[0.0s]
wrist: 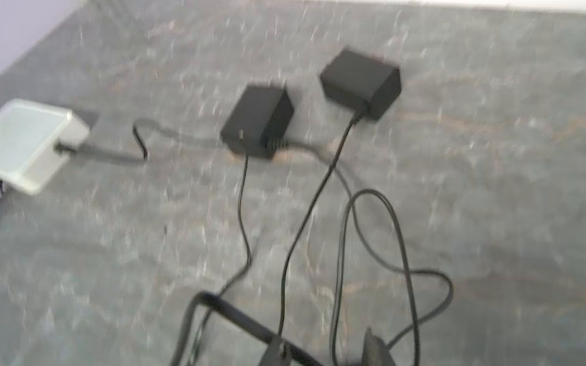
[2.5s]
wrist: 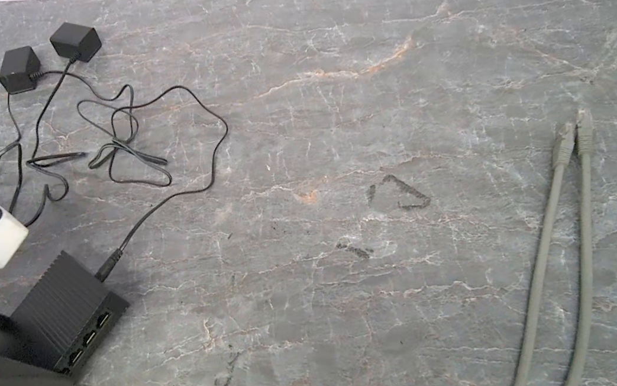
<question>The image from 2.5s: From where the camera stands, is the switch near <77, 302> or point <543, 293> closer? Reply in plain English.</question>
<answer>The switch near <77, 302>, I think.</answer>
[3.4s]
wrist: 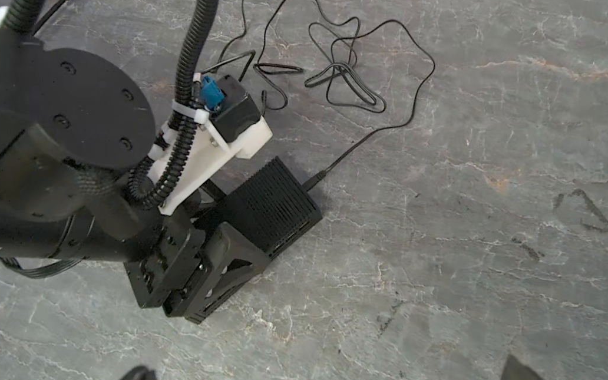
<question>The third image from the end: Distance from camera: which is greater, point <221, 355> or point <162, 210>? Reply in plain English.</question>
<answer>Point <162, 210>.</answer>
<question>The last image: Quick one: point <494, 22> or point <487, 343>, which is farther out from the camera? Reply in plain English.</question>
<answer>It's point <494, 22>.</answer>
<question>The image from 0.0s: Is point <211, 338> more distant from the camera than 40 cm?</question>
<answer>no</answer>
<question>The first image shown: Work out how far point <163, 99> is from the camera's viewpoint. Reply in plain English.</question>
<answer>Close to 34 cm.</answer>
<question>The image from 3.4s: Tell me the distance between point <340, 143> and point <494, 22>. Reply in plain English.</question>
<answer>Just about 23 cm.</answer>
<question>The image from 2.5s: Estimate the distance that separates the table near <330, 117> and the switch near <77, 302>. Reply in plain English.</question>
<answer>I get 28 cm.</answer>
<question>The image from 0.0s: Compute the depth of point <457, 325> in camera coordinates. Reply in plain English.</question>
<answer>17 cm from the camera.</answer>
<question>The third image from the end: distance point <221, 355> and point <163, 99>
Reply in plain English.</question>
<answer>Best guess: 23 cm.</answer>
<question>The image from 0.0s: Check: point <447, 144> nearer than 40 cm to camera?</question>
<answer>yes</answer>
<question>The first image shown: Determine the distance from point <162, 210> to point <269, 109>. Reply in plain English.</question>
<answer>Somewhere around 11 cm.</answer>
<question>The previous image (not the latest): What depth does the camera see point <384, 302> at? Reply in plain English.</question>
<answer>Estimated at 31 cm.</answer>
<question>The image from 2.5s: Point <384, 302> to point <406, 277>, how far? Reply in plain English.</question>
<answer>About 3 cm apart.</answer>
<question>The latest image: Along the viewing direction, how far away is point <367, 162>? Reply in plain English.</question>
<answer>Point <367, 162> sits about 39 cm away.</answer>
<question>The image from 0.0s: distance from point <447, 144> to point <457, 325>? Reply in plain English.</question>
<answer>roughly 10 cm</answer>
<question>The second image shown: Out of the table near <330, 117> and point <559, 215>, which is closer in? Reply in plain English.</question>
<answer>It looks like point <559, 215> is nearer.</answer>
